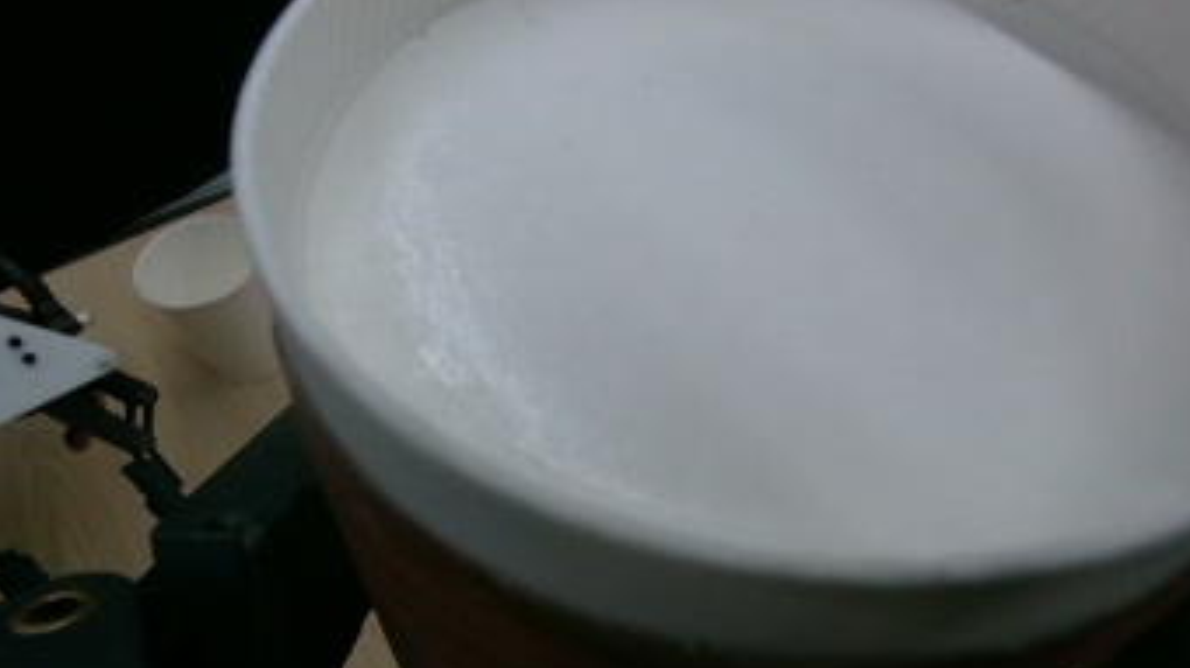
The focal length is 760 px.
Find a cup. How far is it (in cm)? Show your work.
Pixel: (197, 285)
Edges: (176, 222), (231, 380)
Apparent size = √((231 − 176)² + (380 − 222)²) = 167 px
Actual size ≈ 10.5 cm
Depth = focal length × actual size / apparent size = 760 × 10.5 / 167 = 47.8 cm
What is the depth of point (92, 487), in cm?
46.1
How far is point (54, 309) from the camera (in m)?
0.304
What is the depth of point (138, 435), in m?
0.356
